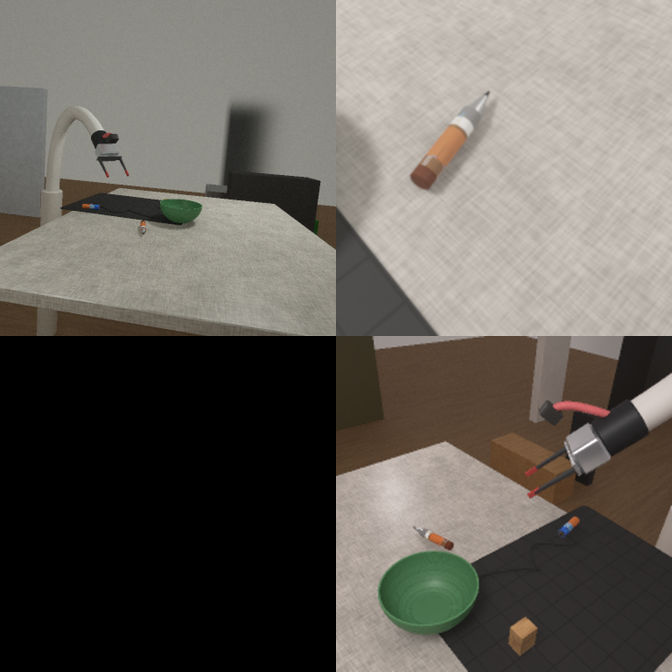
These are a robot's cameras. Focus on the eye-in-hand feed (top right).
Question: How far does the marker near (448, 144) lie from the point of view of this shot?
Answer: Approximately 315 millimeters.

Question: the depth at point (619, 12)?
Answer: Approximately 432 millimeters.

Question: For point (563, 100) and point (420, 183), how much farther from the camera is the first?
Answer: Approximately 61 millimeters.

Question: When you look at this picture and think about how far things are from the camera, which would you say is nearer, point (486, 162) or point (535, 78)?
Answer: Point (486, 162).

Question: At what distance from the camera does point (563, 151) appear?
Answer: Approximately 336 millimeters.

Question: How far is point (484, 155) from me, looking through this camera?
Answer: Approximately 331 millimeters.

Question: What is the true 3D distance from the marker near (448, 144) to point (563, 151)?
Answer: Approximately 90 millimeters.

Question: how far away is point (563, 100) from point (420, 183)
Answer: Approximately 144 millimeters.

